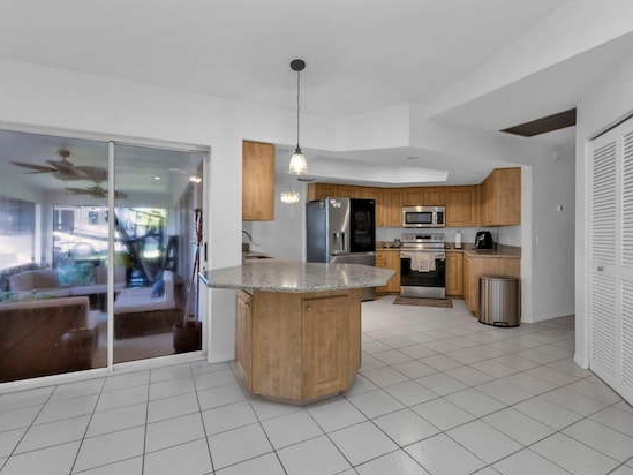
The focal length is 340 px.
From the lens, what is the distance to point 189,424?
2282 mm

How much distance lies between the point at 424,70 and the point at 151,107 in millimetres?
2448

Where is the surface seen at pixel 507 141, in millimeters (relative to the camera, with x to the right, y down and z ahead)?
(2500, -1255, 4324)

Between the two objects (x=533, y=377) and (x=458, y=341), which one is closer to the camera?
(x=533, y=377)

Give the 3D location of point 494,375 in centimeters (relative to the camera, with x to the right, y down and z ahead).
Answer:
(154, 120, 290)

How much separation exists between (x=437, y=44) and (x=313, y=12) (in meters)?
0.98

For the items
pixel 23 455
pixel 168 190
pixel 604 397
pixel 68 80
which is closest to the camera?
pixel 23 455

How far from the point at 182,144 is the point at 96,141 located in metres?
0.70

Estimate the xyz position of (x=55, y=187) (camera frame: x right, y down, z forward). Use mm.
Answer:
(-2238, -433, 3086)

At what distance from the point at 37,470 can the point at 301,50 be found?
302cm

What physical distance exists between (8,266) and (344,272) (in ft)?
8.94

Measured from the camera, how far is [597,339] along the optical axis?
2.78 m

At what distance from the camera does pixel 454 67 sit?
2.81 metres

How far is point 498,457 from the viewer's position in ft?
5.99

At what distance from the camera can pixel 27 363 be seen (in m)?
3.04

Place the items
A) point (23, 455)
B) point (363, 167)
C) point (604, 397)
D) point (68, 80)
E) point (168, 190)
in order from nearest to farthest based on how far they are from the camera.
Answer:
point (23, 455) < point (604, 397) < point (68, 80) < point (168, 190) < point (363, 167)

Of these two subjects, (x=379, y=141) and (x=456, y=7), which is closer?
(x=456, y=7)

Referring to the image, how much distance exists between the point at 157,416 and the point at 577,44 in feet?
12.1

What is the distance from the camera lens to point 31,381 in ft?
9.67

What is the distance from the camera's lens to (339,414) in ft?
7.69

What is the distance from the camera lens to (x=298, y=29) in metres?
2.31

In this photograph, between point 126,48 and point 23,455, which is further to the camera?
point 126,48

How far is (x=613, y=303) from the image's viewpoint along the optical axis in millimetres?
2526
